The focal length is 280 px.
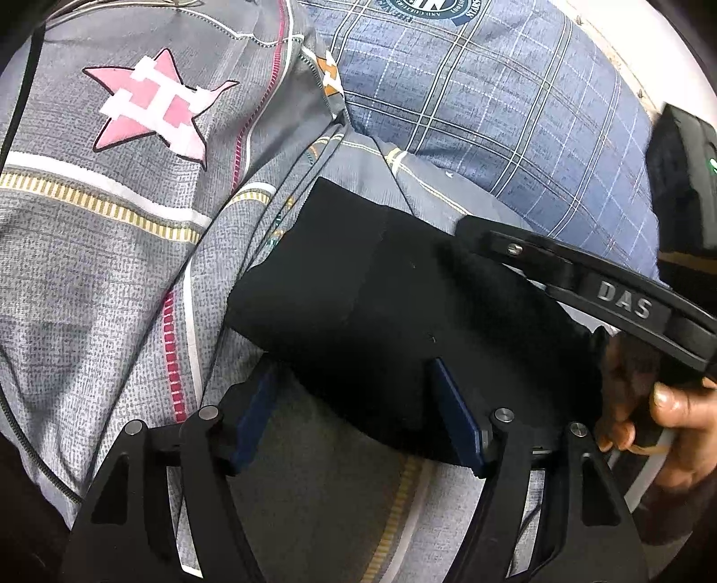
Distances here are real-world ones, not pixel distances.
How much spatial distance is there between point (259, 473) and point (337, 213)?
0.141 metres

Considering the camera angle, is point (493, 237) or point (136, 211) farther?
point (493, 237)

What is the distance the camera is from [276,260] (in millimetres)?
129

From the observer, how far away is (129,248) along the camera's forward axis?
0.084 m

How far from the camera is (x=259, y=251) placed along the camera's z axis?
15.0cm

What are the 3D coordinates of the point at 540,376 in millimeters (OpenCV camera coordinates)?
(122, 54, 146)

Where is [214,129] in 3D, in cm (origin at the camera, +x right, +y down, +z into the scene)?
(-8.1, -9.5, 12.4)

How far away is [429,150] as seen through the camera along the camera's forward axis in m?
0.371

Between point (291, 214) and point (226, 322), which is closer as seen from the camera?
point (226, 322)

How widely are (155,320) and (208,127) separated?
0.360 feet

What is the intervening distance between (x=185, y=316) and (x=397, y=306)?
3.92 inches

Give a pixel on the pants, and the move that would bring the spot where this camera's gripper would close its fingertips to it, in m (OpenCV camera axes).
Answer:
(358, 290), offset (0.002, -0.036, 0.003)

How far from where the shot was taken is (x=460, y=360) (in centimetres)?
13.5

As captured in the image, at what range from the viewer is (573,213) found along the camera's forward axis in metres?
0.380

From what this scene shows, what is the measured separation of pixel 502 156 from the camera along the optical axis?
35.0cm

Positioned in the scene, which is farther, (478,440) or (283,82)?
(283,82)

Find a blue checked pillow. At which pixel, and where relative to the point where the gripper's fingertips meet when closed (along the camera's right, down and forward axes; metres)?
(515, 117), offset (0.247, -0.306, 0.179)

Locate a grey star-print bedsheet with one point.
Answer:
[111,277]

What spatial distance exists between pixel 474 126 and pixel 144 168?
411 mm

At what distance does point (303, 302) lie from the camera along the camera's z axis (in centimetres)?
11.9
